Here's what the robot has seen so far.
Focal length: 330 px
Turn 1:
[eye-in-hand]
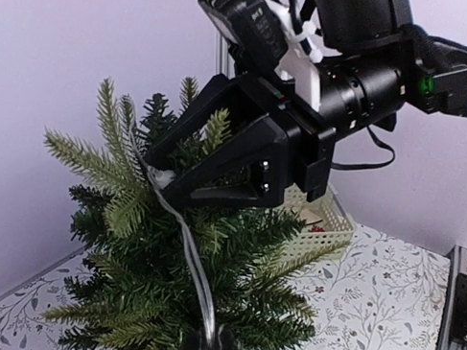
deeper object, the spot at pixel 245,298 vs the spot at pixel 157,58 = the spot at pixel 157,58
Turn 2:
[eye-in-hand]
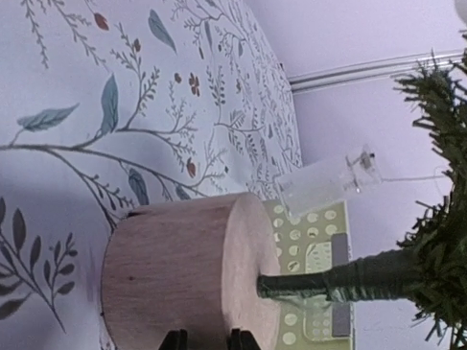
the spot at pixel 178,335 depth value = 8.4cm
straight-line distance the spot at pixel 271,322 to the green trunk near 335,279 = 4.0cm
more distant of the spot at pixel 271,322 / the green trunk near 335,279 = the spot at pixel 271,322
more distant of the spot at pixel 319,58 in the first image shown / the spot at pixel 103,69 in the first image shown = the spot at pixel 103,69 in the first image shown
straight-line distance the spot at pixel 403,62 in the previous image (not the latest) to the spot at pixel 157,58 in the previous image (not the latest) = 59.5cm
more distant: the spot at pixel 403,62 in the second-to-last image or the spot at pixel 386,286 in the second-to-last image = the spot at pixel 386,286 in the second-to-last image
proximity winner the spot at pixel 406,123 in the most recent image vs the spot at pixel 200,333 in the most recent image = the spot at pixel 200,333 in the most recent image
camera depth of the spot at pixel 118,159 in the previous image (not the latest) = 20.2cm
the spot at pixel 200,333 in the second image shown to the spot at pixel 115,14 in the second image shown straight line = 14.1cm
